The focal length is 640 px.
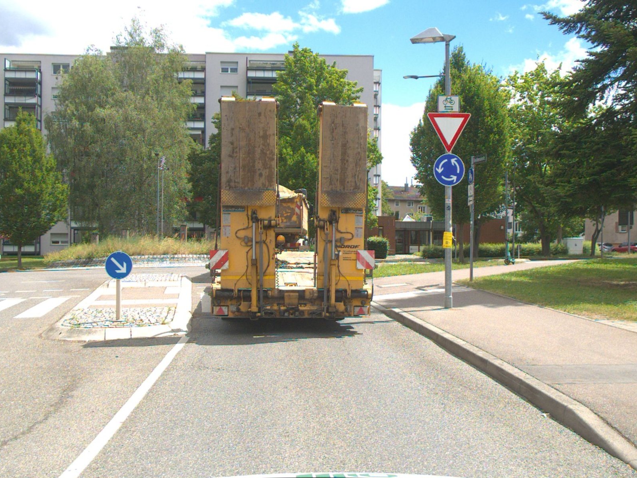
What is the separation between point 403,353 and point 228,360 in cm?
234

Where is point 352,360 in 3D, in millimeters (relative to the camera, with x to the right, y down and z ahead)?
(440, 1472, 8201)

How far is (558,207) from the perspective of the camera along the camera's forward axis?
17073 millimetres

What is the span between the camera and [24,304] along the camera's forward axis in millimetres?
14478

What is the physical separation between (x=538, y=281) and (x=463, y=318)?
302 inches

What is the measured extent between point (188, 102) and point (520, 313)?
54369 mm

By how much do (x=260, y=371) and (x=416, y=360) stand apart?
2.04m

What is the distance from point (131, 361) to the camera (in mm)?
7852

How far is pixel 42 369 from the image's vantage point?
740 centimetres

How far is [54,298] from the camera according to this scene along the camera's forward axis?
620 inches

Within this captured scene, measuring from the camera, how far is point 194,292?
16.7 metres

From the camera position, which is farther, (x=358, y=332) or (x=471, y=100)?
(x=471, y=100)

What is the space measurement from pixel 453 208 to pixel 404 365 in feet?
78.9

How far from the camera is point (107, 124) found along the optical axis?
2069 inches

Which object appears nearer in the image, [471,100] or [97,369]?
[97,369]

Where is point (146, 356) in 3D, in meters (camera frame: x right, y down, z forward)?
(-2.20, 1.43, 8.20)

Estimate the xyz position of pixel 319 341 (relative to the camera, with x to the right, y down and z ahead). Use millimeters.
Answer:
(8, 1441, 9456)

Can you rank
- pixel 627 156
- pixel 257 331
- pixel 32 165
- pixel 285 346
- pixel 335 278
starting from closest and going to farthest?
pixel 285 346, pixel 335 278, pixel 257 331, pixel 627 156, pixel 32 165

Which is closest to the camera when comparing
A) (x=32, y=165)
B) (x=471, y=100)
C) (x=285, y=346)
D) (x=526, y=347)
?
(x=526, y=347)

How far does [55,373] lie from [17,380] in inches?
16.7

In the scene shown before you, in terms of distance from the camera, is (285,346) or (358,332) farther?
(358,332)

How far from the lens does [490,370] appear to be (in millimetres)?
7424

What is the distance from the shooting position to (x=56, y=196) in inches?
1845
